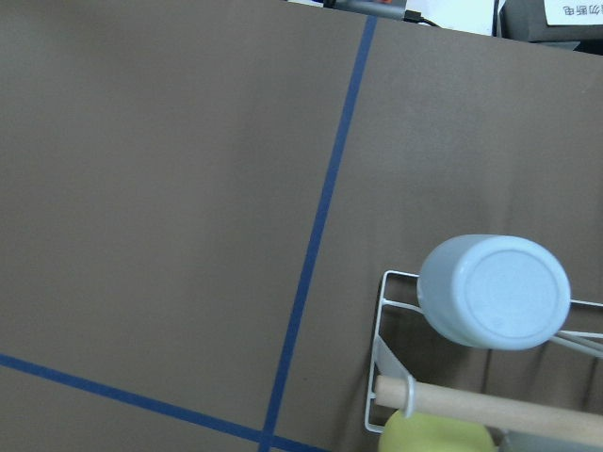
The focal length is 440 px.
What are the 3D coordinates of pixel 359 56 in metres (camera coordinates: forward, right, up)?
(0.414, 0.054, 0.160)

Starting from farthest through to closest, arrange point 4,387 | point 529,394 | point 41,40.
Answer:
point 41,40, point 4,387, point 529,394

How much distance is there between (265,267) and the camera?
0.39 metres

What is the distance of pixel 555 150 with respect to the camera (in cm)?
38.6

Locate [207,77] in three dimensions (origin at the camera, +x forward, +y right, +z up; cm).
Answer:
(42.5, -9.2, 14.3)

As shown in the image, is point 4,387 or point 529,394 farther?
point 4,387

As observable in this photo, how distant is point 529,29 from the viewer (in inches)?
17.33

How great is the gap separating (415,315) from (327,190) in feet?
0.44

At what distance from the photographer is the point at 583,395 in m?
0.35

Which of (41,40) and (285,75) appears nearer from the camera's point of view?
(285,75)

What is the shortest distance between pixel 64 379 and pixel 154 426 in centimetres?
9.4

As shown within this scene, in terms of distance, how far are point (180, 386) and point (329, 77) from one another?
314 mm

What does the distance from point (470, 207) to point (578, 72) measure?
0.525ft

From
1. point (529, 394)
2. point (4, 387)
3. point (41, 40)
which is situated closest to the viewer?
point (529, 394)

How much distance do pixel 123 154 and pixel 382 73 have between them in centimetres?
25.9

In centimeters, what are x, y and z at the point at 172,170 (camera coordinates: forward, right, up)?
(41.4, -12.3, 5.1)

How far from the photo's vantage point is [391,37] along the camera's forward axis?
41.4 cm

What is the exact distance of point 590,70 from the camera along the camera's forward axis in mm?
393

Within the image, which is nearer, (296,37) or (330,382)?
(330,382)

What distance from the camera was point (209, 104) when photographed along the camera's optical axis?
0.42 meters

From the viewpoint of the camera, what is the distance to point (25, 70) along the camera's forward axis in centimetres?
44.3

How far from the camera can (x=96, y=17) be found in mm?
445

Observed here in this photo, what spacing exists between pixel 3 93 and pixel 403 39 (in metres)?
0.40
